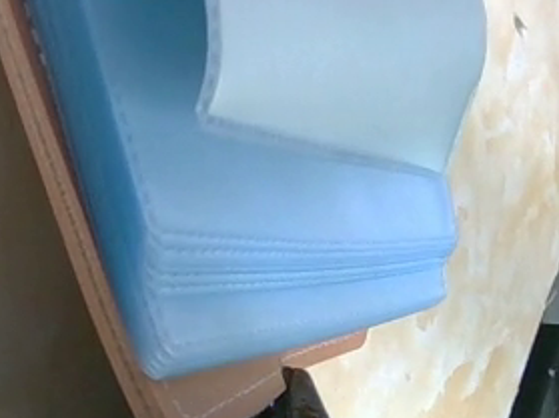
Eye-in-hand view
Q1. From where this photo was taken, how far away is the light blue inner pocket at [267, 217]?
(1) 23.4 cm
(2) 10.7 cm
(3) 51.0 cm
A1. (2) 10.7 cm

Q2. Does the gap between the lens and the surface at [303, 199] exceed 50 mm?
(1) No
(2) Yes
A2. (2) Yes

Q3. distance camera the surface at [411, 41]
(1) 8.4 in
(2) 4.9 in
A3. (2) 4.9 in

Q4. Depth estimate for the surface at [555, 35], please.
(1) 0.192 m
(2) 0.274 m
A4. (2) 0.274 m

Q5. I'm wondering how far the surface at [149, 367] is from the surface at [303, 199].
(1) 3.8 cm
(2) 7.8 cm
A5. (1) 3.8 cm

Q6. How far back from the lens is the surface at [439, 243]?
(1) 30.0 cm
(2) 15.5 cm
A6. (2) 15.5 cm

